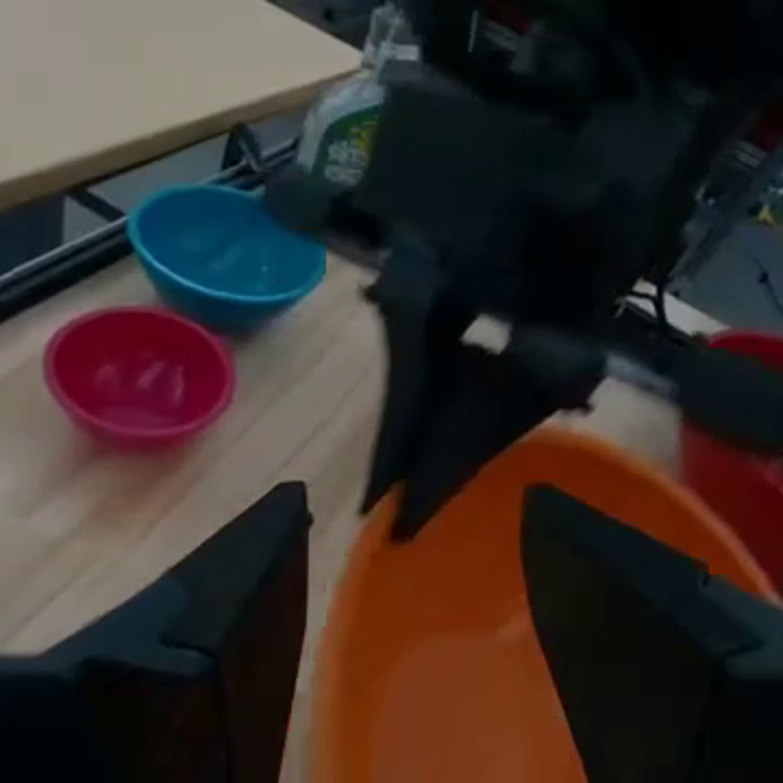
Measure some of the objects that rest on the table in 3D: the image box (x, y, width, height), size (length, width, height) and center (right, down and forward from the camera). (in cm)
1. red bowl: [44, 307, 191, 143], [11.8, 10.7, 5.6], [-16.5, 0.0, 46.3] cm

